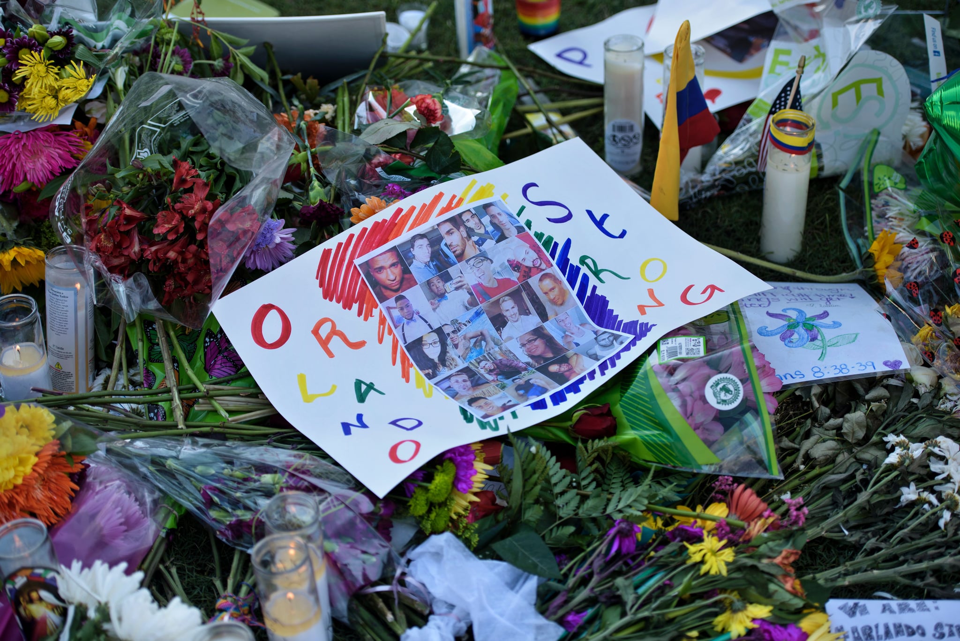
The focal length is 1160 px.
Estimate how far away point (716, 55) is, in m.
2.10
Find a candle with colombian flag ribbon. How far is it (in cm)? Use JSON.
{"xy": [785, 184], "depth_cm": 167.9}
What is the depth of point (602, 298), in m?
1.48
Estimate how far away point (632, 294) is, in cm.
148.5
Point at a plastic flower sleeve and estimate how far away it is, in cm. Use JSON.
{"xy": [250, 489], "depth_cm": 129.5}
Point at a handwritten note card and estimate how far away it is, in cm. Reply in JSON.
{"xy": [471, 308], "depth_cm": 146.9}
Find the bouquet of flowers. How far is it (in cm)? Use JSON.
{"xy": [175, 194], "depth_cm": 141.3}
